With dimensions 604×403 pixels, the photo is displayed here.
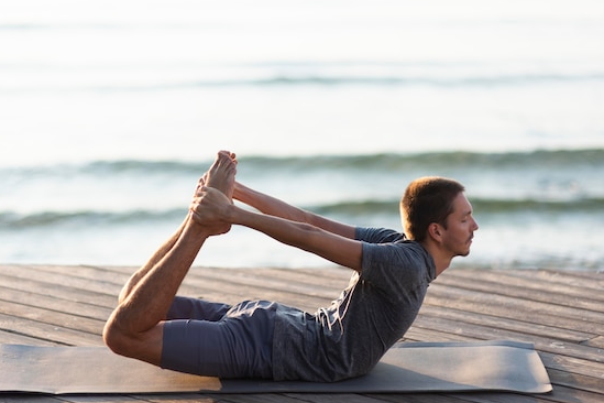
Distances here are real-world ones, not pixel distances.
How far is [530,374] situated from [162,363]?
1.20 meters

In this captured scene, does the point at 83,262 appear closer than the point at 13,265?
No

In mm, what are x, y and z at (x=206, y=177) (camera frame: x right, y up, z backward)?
(-288, 71, -6000)

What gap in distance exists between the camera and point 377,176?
54.9 feet

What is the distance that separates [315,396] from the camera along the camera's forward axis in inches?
233

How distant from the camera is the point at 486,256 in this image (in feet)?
38.1

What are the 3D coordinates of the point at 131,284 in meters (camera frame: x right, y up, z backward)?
(-0.53, -0.26, -6.19)

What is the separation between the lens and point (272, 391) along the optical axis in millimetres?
5967

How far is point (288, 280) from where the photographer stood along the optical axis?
8710 millimetres

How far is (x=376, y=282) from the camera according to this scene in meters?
5.70

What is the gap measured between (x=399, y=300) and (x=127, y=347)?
32.0 inches

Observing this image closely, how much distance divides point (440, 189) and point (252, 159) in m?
11.8

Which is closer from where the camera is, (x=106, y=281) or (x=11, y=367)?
(x=11, y=367)

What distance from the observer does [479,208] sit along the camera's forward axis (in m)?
14.2

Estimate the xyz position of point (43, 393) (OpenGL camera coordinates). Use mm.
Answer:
(-769, -571, -5938)

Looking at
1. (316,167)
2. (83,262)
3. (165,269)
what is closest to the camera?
(165,269)

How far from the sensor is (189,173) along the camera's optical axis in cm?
1691

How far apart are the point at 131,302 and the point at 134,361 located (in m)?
0.77

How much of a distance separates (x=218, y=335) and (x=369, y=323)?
454 mm

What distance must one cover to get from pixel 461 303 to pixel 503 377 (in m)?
1.78

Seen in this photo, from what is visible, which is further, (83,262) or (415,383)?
(83,262)

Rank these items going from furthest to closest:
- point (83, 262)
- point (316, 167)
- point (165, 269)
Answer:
point (316, 167) > point (83, 262) > point (165, 269)

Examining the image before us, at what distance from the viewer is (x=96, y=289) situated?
27.3ft
